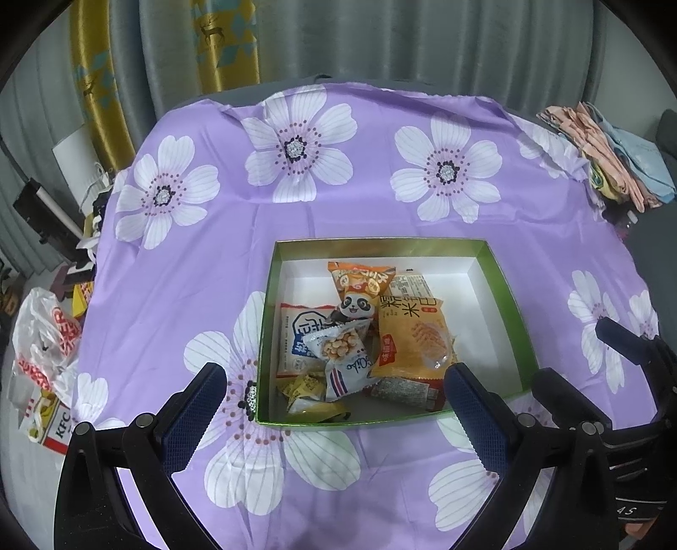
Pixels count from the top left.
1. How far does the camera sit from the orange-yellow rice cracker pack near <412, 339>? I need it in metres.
0.215 m.
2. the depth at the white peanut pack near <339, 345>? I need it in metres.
0.237 m.
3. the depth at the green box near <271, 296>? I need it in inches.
10.4 in.
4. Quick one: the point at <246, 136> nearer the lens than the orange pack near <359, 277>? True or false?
False.
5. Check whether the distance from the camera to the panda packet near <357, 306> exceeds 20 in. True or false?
False.
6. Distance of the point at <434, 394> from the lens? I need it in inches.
8.9 in.
